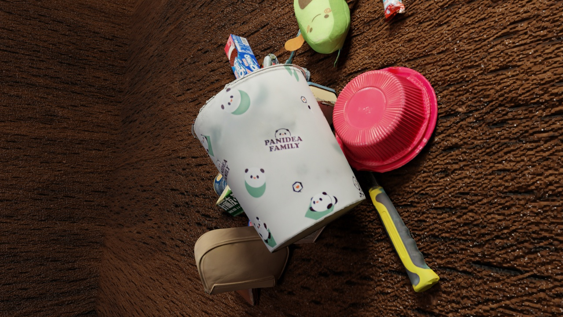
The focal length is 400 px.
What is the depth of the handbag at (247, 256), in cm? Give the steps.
Edge pixels: (195, 258), (287, 258)
Physical size ≈ 20.7 cm
Size in pixels = 287 - 195 = 92 px
Depth = focal length × physical size / size in pixels = 400 × 20.7 / 92 = 90.0 cm
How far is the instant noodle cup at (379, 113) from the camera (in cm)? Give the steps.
Edge pixels: (383, 68), (383, 172)
Physical size ≈ 17.6 cm
Size in pixels = 172 - 68 = 104 px
Depth = focal length × physical size / size in pixels = 400 × 17.6 / 104 = 67.7 cm
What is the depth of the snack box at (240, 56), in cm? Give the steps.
Edge pixels: (231, 34), (249, 73)
Physical size ≈ 12.5 cm
Size in pixels = √((249 - 231)² + (73 - 34)²) = 43 px
Depth = focal length × physical size / size in pixels = 400 × 12.5 / 43 = 116.3 cm
